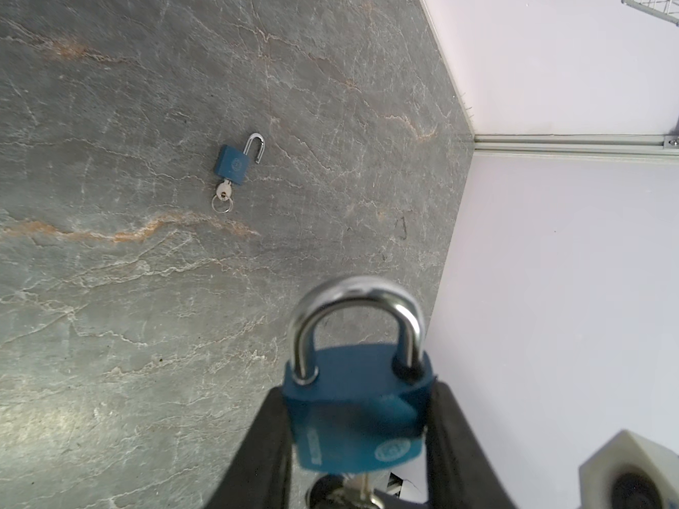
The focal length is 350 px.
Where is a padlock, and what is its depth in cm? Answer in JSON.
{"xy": [356, 390], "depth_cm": 7.9}
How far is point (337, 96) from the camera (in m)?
0.40
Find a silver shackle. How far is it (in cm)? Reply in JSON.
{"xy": [363, 290], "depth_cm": 7.5}
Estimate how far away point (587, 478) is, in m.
0.13
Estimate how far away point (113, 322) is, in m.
0.24
